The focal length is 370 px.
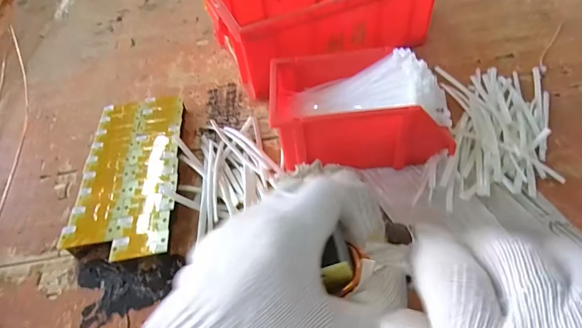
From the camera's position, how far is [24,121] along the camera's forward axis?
70.7 cm

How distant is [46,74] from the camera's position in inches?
32.13

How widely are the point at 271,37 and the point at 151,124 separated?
251 millimetres

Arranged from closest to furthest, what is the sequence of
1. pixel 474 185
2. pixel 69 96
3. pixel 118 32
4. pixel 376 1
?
pixel 474 185 → pixel 376 1 → pixel 69 96 → pixel 118 32

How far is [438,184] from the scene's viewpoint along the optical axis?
1.650 ft

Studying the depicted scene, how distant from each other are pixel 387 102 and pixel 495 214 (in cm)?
20.5

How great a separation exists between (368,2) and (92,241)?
0.591 metres

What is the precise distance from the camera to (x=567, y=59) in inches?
27.26

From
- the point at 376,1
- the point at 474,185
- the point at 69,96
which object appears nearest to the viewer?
the point at 474,185

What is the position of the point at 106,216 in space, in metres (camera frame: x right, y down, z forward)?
(-0.247, 0.070, 0.492)

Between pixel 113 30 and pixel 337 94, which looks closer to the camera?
pixel 337 94

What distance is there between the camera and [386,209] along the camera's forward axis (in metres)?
0.499

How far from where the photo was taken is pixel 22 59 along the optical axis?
86.4 centimetres

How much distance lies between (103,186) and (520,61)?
767mm

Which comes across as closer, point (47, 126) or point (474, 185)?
point (474, 185)

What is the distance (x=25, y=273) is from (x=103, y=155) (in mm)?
192

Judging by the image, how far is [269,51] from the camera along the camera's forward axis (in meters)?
0.636

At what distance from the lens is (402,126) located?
18.88 inches

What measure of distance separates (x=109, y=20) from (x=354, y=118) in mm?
857

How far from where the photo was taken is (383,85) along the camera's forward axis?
53.4cm

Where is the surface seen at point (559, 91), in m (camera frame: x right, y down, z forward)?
(0.467, -0.126, 0.639)

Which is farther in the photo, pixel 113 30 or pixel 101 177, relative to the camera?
pixel 113 30

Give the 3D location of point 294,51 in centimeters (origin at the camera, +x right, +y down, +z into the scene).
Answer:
(0.6, -20.5, 66.8)
